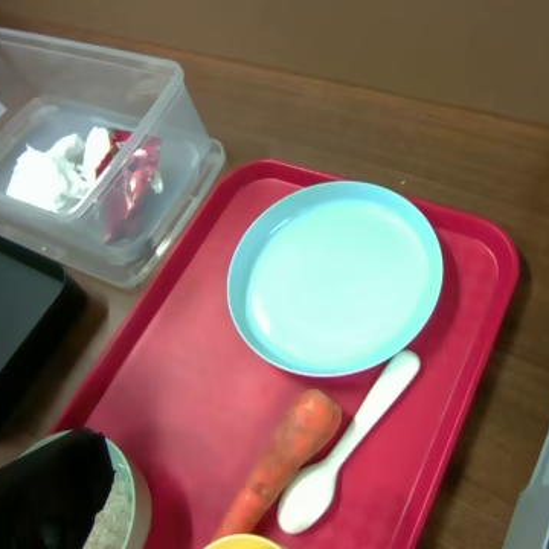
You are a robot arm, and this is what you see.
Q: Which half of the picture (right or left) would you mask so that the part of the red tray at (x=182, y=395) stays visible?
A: right
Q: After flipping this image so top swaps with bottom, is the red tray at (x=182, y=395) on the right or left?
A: left
